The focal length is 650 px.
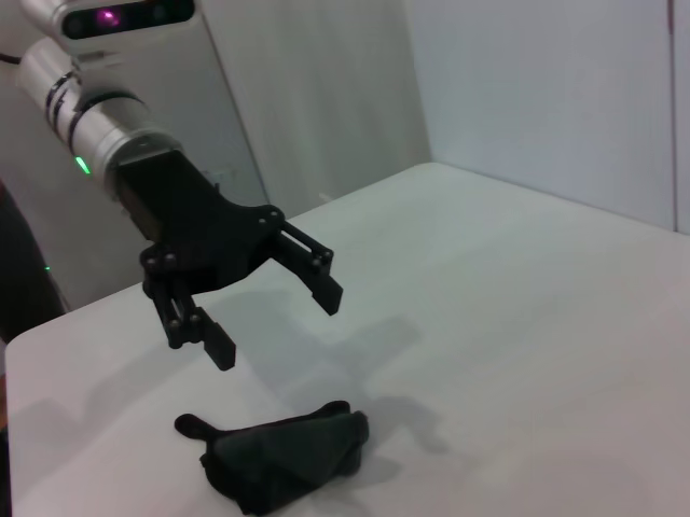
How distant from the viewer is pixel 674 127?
55.1 cm

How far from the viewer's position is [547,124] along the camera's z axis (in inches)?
26.86

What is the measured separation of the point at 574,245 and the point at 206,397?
36.4cm

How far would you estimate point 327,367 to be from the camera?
53.6 cm

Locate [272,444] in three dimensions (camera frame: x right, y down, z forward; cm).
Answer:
(-5.1, 11.8, 42.1)

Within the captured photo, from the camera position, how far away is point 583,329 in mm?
509

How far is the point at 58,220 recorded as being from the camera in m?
1.562

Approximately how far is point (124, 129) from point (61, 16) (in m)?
0.071

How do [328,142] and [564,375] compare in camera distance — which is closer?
[564,375]

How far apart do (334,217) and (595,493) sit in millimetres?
501

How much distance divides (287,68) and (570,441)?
1307mm

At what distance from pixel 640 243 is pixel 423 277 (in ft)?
0.651

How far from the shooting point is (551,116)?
2.207ft

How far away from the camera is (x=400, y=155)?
128.2cm

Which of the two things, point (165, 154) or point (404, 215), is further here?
point (404, 215)

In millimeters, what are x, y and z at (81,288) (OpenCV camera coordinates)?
(-677, 69, 1647)

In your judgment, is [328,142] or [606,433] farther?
[328,142]

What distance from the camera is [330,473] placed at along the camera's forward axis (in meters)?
0.409

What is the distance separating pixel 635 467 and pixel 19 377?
549 millimetres

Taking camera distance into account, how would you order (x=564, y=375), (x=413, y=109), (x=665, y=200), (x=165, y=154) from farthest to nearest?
1. (x=413, y=109)
2. (x=665, y=200)
3. (x=564, y=375)
4. (x=165, y=154)

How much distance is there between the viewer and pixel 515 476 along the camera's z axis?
39.7cm

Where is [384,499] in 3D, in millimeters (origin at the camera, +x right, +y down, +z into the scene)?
(20, 146, 403)

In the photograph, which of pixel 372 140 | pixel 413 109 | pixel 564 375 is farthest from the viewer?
pixel 372 140
